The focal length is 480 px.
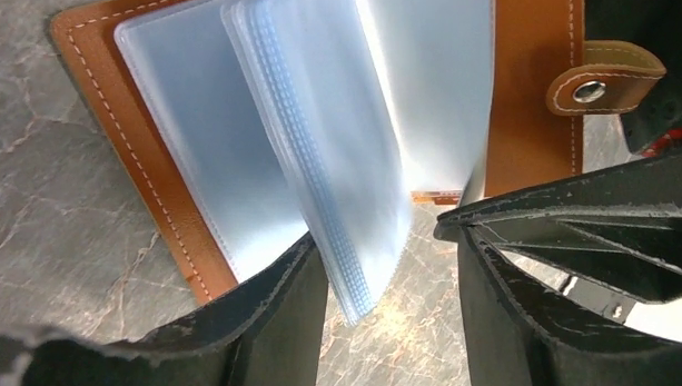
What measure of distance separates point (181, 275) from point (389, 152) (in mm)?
76

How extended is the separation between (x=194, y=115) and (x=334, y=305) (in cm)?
9.8

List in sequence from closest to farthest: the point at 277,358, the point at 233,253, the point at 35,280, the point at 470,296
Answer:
the point at 277,358 < the point at 470,296 < the point at 35,280 < the point at 233,253

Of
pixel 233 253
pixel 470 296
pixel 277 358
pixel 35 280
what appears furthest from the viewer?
pixel 233 253

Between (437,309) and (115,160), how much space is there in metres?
0.16

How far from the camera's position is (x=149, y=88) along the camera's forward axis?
0.436 ft

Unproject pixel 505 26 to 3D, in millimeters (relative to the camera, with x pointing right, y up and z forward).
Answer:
(49, 50, 137)

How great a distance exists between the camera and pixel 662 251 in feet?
0.43

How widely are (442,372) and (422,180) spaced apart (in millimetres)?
135

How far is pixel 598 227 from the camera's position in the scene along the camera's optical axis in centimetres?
13.3

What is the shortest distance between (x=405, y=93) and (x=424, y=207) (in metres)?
0.07

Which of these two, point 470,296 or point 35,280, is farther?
point 35,280

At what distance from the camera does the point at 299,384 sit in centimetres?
10.1

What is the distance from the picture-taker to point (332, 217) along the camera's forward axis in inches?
4.93

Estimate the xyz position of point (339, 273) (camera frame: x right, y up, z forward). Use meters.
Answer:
(0.000, -0.021, 0.131)

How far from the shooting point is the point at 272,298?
0.301 ft

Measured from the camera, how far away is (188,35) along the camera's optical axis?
131 mm

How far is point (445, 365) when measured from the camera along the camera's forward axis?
0.843ft

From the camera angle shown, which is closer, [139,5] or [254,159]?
[139,5]

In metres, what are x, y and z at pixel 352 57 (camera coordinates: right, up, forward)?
(0.003, 0.039, 0.136)

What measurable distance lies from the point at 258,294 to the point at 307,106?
45mm

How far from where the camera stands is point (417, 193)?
0.575 feet
